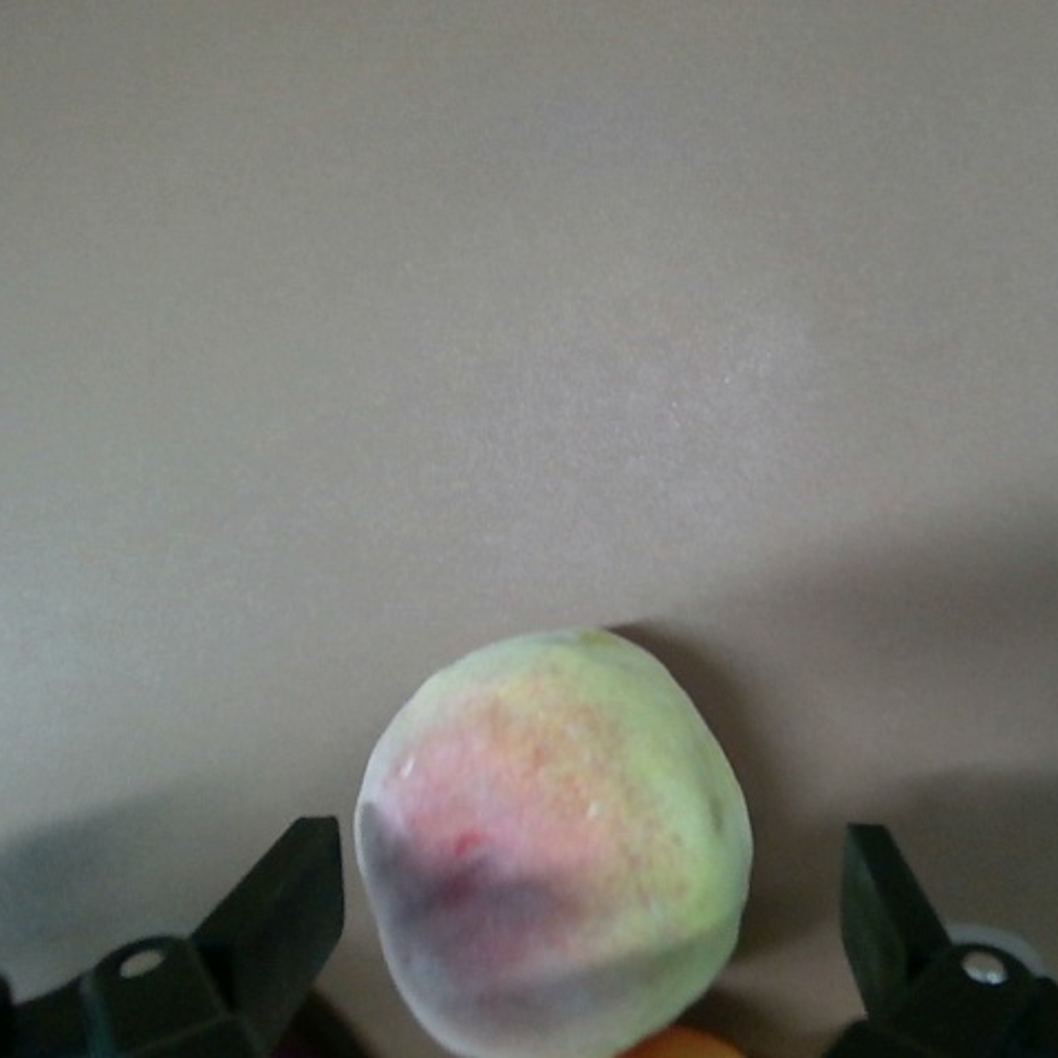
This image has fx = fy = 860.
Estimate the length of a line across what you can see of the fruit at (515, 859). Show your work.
Actual size: about 7.2 cm
Endpoints: (371, 901), (742, 795)
Apparent size = sqrt((742 - 371)^2 + (901 - 795)^2) = 386 px
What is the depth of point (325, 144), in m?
0.21
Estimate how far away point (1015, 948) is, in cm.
17.7
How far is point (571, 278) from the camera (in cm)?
19.7
